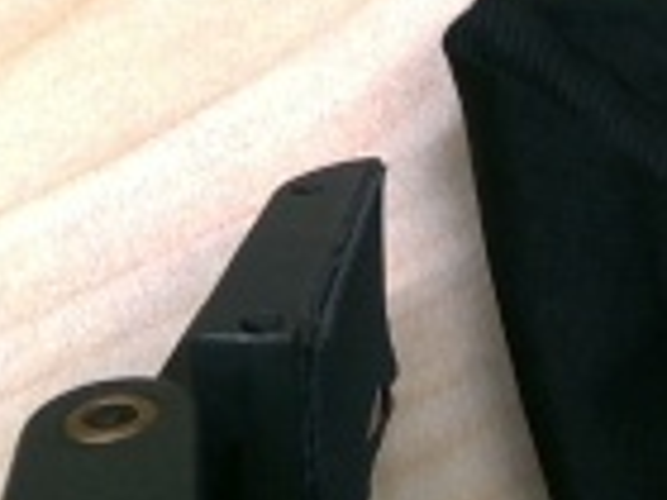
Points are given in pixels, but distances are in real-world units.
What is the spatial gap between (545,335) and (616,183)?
1.7 cm

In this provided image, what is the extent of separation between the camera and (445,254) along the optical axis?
0.355 ft

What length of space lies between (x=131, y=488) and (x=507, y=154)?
51 millimetres

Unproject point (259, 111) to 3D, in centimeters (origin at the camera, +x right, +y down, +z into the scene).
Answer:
(-0.8, -1.6, 12.5)

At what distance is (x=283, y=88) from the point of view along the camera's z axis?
12.6 centimetres

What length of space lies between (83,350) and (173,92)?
0.032 meters

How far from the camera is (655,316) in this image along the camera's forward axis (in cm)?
9.4

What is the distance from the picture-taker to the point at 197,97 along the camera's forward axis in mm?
126

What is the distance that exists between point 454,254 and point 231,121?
0.112 feet

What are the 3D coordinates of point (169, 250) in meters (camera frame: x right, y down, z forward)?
(-0.018, 0.000, 0.120)

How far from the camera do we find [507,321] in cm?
9.7

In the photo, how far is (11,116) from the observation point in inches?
5.02

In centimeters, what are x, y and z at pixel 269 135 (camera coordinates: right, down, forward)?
(-0.7, -1.4, 12.4)

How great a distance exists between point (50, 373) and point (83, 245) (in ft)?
0.048

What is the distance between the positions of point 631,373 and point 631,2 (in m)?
0.044

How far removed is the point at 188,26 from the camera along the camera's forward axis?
13.0 cm

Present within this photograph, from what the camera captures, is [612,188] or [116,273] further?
[116,273]

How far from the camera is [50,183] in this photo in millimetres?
124

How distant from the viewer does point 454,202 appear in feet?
0.361
